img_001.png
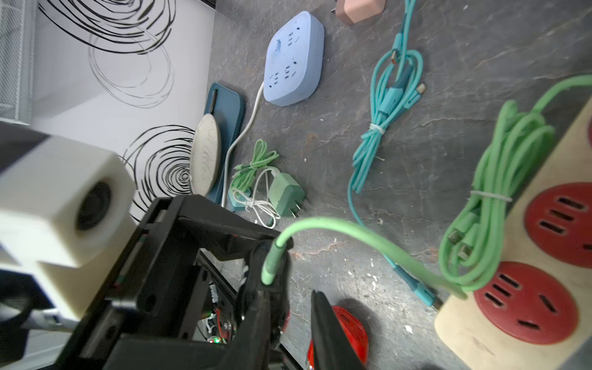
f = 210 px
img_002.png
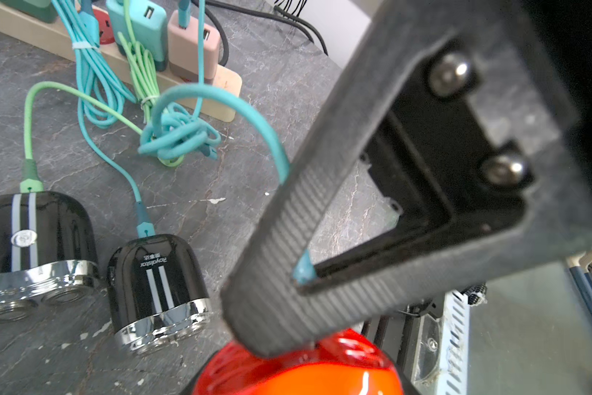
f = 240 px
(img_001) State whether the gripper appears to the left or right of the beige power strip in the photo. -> Left
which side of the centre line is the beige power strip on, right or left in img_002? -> Left
